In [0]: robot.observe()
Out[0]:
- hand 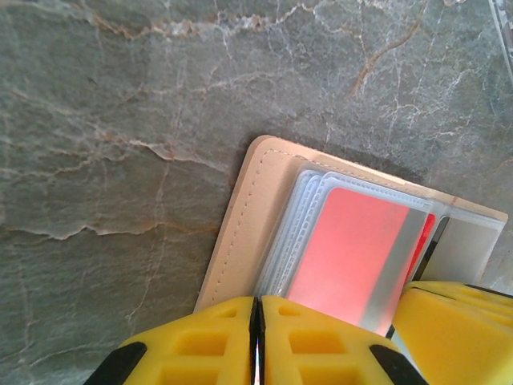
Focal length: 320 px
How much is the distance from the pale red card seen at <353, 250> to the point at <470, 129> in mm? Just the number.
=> 74
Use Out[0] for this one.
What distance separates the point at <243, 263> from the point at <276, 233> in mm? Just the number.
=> 12
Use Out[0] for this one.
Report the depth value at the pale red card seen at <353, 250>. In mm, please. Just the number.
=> 101
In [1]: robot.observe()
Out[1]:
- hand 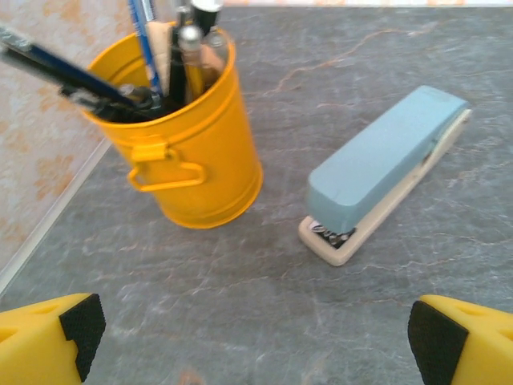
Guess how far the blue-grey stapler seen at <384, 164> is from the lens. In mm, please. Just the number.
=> 179
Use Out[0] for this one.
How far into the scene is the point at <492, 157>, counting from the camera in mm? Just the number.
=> 139
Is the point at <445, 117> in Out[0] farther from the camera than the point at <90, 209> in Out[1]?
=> no
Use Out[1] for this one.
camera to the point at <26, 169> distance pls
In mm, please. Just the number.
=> 301
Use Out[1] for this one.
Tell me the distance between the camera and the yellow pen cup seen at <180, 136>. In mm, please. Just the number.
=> 166
